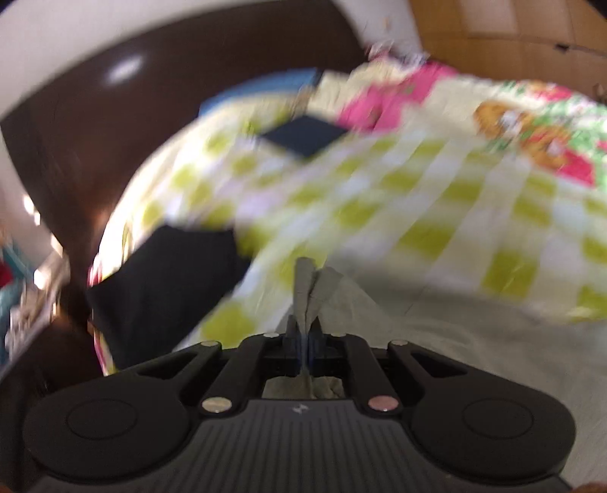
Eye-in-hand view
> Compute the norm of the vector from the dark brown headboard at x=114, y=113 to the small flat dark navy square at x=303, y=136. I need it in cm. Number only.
57.2
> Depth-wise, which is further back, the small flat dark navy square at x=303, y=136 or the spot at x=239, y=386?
small flat dark navy square at x=303, y=136
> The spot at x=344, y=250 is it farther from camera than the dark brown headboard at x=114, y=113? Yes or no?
No.
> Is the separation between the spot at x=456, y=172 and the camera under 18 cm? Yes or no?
No.
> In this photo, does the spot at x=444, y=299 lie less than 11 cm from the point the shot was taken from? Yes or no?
No.
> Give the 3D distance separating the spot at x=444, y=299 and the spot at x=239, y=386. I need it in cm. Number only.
21.8
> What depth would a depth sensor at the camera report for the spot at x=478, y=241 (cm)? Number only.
26.5
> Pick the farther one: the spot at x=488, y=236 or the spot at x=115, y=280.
spot at x=115, y=280
